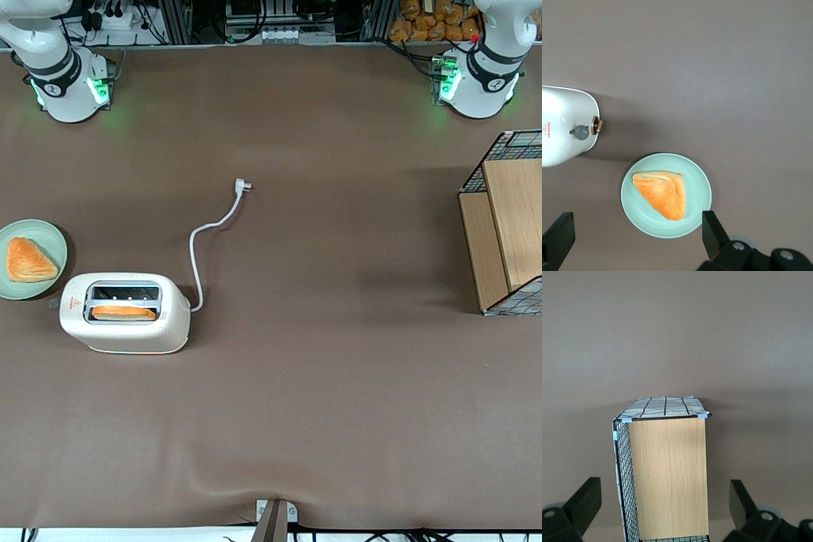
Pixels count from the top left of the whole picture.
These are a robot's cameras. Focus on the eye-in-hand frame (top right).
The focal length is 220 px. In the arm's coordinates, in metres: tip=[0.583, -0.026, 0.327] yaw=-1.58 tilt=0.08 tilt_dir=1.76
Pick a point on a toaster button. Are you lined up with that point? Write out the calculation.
Toaster button: at (580, 133)
Spot straight below the gripper: (662, 138)
Error right in the picture ≈ -0.123 m
Error up in the picture ≈ 0.033 m
Picture right, in the arm's axes = (cos(yaw), sin(yaw)) = (cos(-1.58), sin(-1.58)) = (-0.009, -1.000)
Picture up, in the arm's axes = (-sin(yaw), cos(yaw)) = (1.000, -0.009)
Move = error right × picture right + error up × picture up = -0.123 × (-0.009, -1.000) + 0.033 × (1.000, -0.009) = (0.034, 0.123) m
Target = tip + move = (0.583, -0.026) + (0.034, 0.123) = (0.617, 0.097) m
Length of the move = √(0.034² + 0.123²) = 0.128 m
Lined up (within 0.02 m)? 0.128 ≥ 0.02, so no
